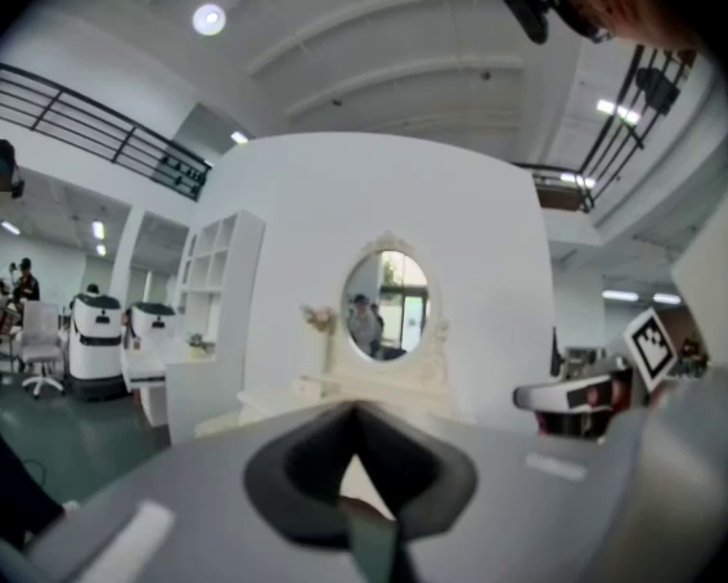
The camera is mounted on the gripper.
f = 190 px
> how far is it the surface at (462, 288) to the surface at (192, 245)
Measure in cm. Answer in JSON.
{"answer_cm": 233.5}
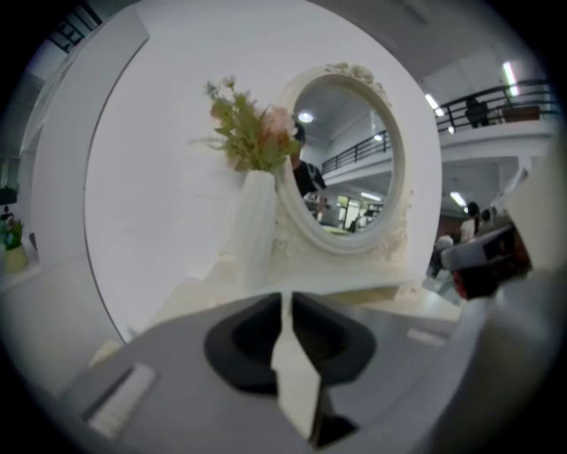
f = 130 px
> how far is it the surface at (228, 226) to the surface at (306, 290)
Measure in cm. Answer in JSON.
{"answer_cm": 25.0}
